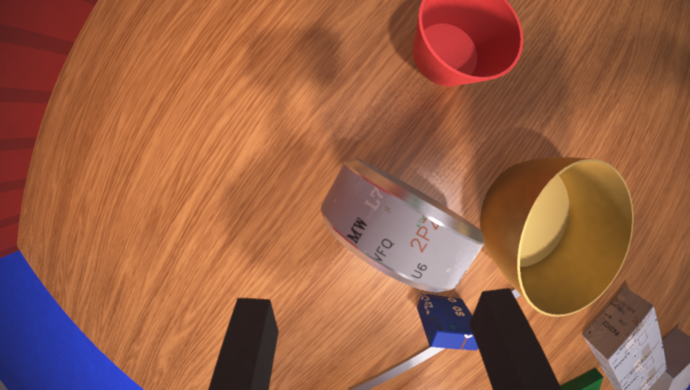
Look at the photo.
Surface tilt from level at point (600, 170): 89°
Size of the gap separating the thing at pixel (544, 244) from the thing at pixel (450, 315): 1.3 in
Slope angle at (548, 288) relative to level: 86°
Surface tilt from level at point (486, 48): 83°
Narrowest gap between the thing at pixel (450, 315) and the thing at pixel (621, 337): 6.2 in
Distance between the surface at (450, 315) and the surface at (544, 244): 3.8 in
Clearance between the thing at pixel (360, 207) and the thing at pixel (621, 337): 7.8 in
